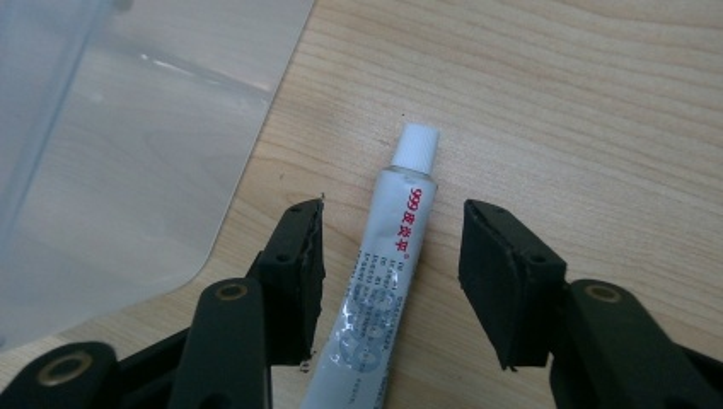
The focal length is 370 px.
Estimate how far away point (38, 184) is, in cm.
15.9
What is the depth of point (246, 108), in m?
0.153
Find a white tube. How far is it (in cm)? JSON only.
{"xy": [350, 375], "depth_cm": 12.7}
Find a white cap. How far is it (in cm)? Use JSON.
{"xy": [415, 152], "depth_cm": 13.5}
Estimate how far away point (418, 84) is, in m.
0.147
